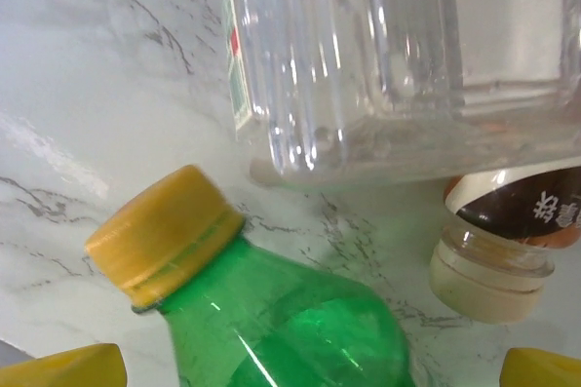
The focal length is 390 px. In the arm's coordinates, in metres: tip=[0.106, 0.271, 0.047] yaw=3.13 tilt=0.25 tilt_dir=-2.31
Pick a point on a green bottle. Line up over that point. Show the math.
Green bottle: pixel (293, 354)
Going straight down, the gripper lands at: (314, 366)
Error right in the picture: about -0.006 m
Error up in the picture: about 0.013 m
Picture right, in the arm's axes = (cos(yaw), sin(yaw)) = (cos(3.13), sin(3.13)) = (-1.000, 0.012)
Picture up, in the arm's axes = (-sin(yaw), cos(yaw)) = (-0.012, -1.000)
Move = error right * picture right + error up * picture up = -0.006 * (-1.000, 0.012) + 0.013 * (-0.012, -1.000) = (0.006, -0.013) m
Target = tip + move = (0.106, 0.271) + (0.006, -0.013) = (0.112, 0.258) m
Length of the move = sqrt(0.006^2 + (-0.013)^2) = 0.014 m
Lined up before the move (within 0.02 m)? 0.014 < 0.02, so yes
